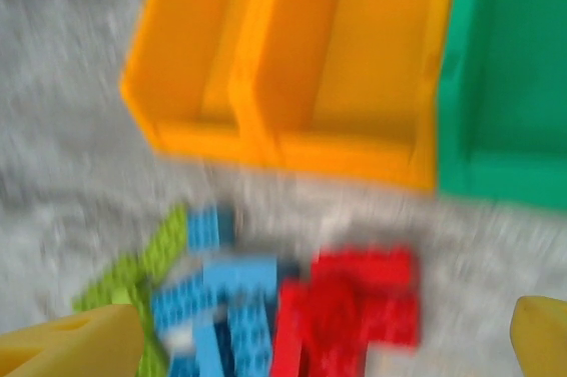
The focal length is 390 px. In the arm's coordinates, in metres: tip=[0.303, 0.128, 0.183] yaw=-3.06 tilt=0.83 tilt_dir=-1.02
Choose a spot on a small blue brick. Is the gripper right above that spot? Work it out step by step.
Small blue brick: at (212, 225)
Where the gripper would land: (448, 294)
Gap right in the picture ≈ -0.171 m
Gap up in the picture ≈ 0.054 m
Picture right, in the arm's axes = (cos(yaw), sin(yaw)) = (cos(-3.06), sin(-3.06)) = (-0.997, -0.082)
Picture up, in the arm's axes = (-sin(yaw), cos(yaw)) = (0.082, -0.997)
Move = gap right × picture right + gap up × picture up = -0.171 × (-0.997, -0.082) + 0.054 × (0.082, -0.997) = (0.175, -0.040) m
Target = tip + move = (0.303, 0.128) + (0.175, -0.040) = (0.478, 0.088) m
Distance to move = √(0.175² + (-0.040)²) = 0.180 m
Lined up (within 0.02 m)? 0.180 ≥ 0.02, so no
